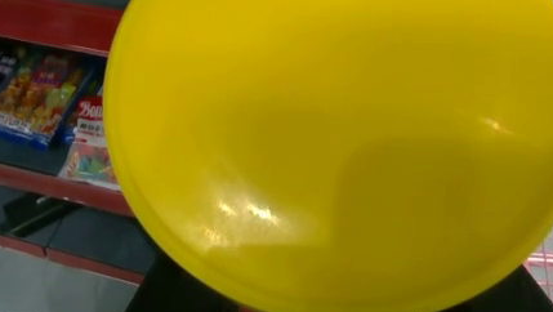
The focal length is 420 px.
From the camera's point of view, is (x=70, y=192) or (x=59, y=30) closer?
(x=59, y=30)

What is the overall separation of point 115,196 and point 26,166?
0.175 metres

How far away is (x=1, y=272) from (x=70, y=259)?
0.687ft

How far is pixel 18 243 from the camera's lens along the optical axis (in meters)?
1.157

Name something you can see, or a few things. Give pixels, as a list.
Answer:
- yellow-lid can (347, 121)

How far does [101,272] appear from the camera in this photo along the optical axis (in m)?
1.154

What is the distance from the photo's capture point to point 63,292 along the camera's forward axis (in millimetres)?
1156

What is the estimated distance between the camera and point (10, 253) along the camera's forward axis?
121.1cm

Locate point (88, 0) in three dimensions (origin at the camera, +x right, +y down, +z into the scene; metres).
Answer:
(-0.153, -0.126, 0.353)

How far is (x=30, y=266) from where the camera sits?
119.3 centimetres

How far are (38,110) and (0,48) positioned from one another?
22.5cm

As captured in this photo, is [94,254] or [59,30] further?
[94,254]

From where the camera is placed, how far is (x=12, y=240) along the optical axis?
3.776ft

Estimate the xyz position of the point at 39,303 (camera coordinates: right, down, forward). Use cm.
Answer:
(-62.9, 39.3, 115.0)

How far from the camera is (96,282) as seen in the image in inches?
45.61

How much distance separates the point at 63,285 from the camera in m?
1.163

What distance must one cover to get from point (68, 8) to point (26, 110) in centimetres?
52.7

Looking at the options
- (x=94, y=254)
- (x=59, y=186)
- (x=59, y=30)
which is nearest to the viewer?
(x=59, y=30)
